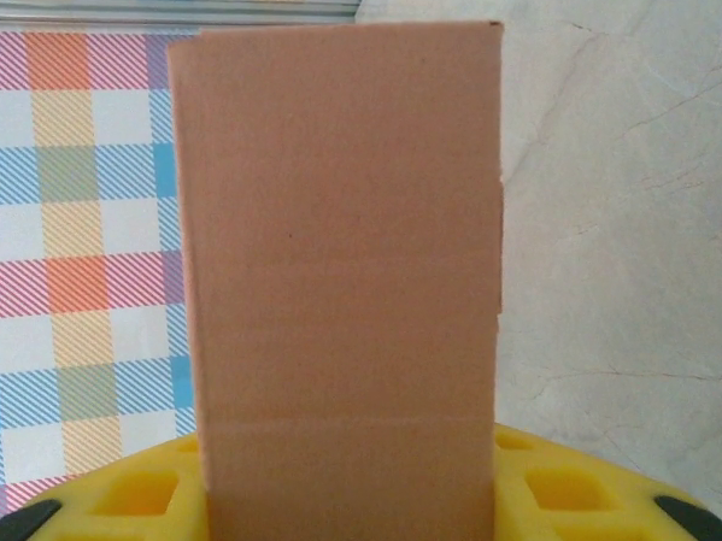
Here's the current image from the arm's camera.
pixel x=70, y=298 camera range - 723 millimeters.
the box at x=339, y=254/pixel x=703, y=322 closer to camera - The box at x=339, y=254.
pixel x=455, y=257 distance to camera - 62 millimeters.
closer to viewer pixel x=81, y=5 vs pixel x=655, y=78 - Pixel x=655, y=78.
